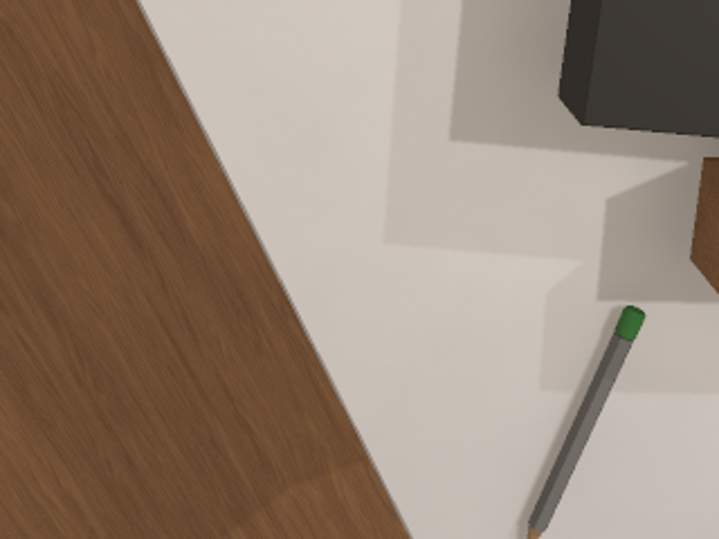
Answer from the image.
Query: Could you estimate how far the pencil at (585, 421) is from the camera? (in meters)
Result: 0.364 meters from the camera.
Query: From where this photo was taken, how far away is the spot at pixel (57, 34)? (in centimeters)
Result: The camera is 117.9 centimeters from the spot at pixel (57, 34).
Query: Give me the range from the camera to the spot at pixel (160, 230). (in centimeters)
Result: Its depth is about 127.0 centimeters.
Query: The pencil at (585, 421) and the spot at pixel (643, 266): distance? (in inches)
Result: About 2.9 inches, straight-line.
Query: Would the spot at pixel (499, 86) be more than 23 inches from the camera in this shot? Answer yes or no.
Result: No
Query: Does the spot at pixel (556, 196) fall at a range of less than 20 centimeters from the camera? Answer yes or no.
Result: No
